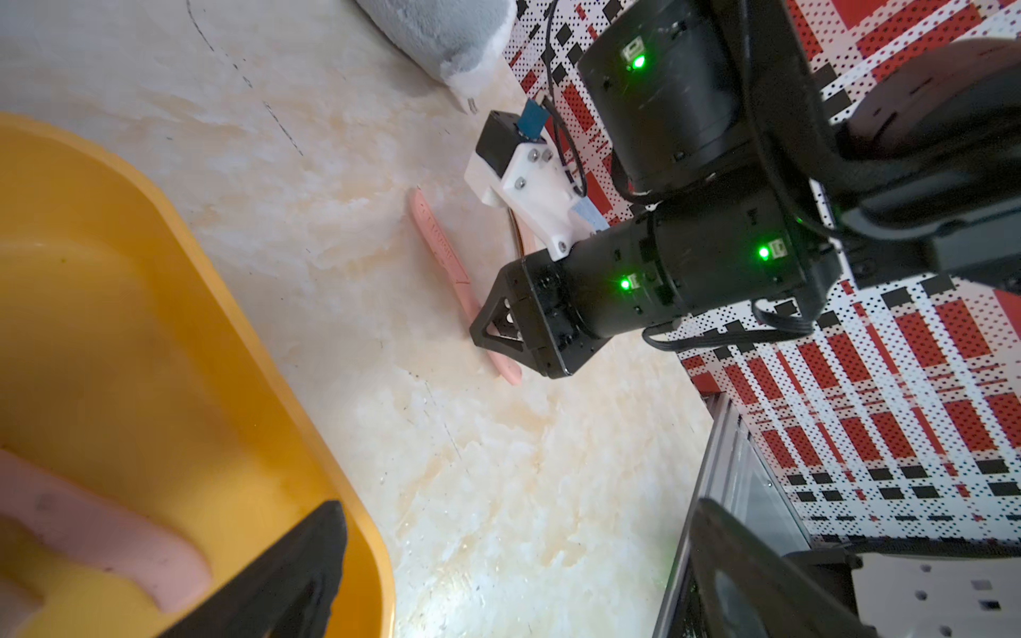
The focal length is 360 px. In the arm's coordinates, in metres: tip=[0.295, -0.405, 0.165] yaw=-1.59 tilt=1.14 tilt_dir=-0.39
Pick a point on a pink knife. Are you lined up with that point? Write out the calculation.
Pink knife: pixel (434, 231)
Where the gripper would land if it went straight down: (346, 531)
Gap right in the image ≈ 0.021 m
Gap up in the image ≈ 0.208 m
Image right, in the arm's axes = (cos(yaw), sin(yaw)) = (cos(-1.59), sin(-1.59)) = (-0.019, -1.000)
Image up, in the arm's axes = (-sin(yaw), cos(yaw)) = (1.000, -0.019)
Move = gap right × image right + gap up × image up = 0.021 × (-0.019, -1.000) + 0.208 × (1.000, -0.019) = (0.208, -0.025) m
Target = tip + move = (0.295, -0.405) + (0.208, -0.025) = (0.503, -0.430) m
Distance to move = √(0.208² + (-0.025)²) = 0.209 m
Lined up (within 0.02 m)? 0.209 ≥ 0.02, so no
